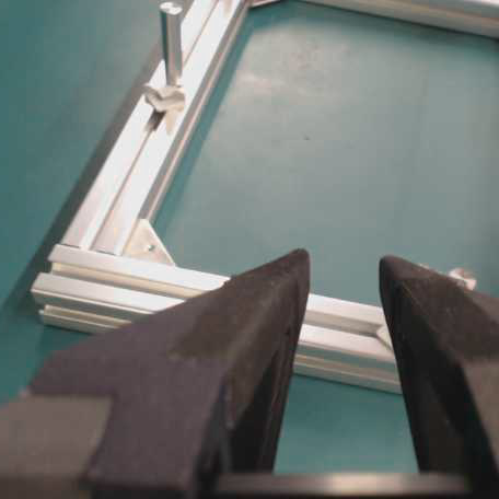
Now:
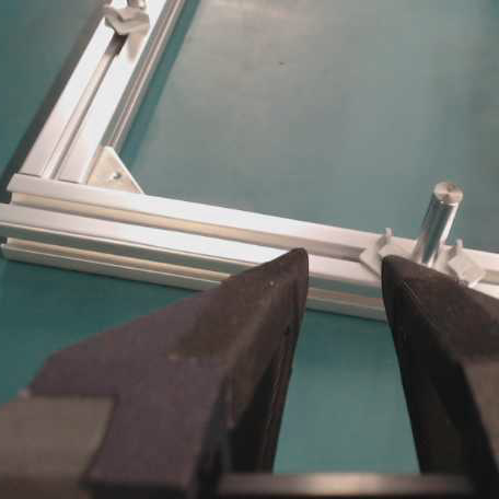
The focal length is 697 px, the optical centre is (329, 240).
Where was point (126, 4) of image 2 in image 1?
[165, 83]
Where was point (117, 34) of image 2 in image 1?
[156, 111]
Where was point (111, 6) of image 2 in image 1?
[150, 84]
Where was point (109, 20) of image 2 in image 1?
[149, 98]
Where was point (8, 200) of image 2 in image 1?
[48, 270]
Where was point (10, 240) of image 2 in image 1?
[48, 307]
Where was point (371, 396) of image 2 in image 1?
[383, 468]
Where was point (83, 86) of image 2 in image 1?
[122, 161]
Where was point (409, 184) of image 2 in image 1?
[425, 259]
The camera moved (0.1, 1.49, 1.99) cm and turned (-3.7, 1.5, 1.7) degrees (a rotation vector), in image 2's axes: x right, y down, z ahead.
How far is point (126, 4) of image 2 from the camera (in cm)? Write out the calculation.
In image 1: (165, 83)
Lens distortion: small
Without the rotation = (165, 83) rotated by (3.7, -1.5, -1.7) degrees = (137, 39)
Disparity in y = 39 − 4 = 35 px
Pixels from centre = 39 − 240 = -201 px
Depth = (focal length × move down − pixels from centre × move ahead) / disparity = (697 × 1.49 − (-201) × 1.99) / 35 = (1038.53 − (-399.99)) / 35 = 1438.52 / 35 = 41.1 cm
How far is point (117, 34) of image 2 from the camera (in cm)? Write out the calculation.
In image 1: (156, 111)
Lens distortion: small
Without the rotation = (156, 111) rotated by (3.7, -1.5, -1.7) degrees = (129, 68)
Disparity in y = 68 − 34 = 34 px
Pixels from centre = 68 − 240 = -172 px
Depth = (focal length × move down − pixels from centre × move ahead) / disparity = (697 × 1.49 − (-172) × 1.99) / 34 = (1038.53 − (-342.28)) / 34 = 1380.81 / 34 = 40.6 cm
